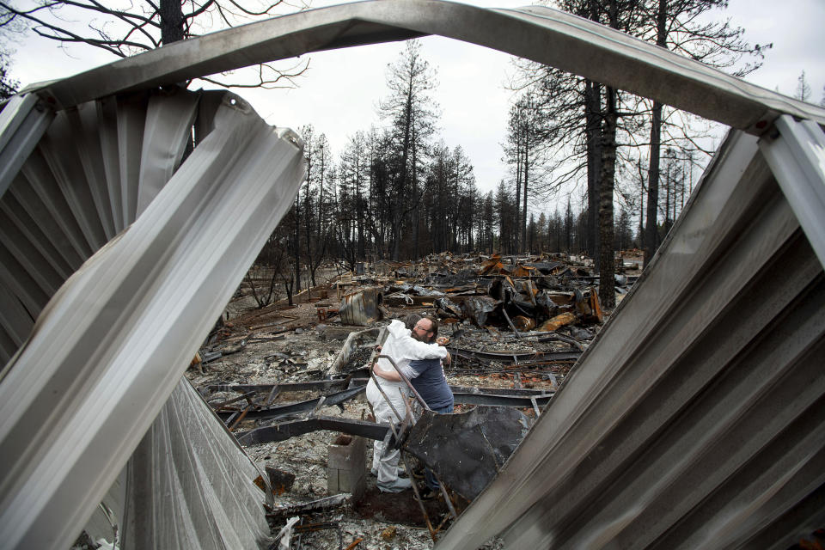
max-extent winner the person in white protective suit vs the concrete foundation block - The person in white protective suit.
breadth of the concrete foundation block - 1.1 ft.
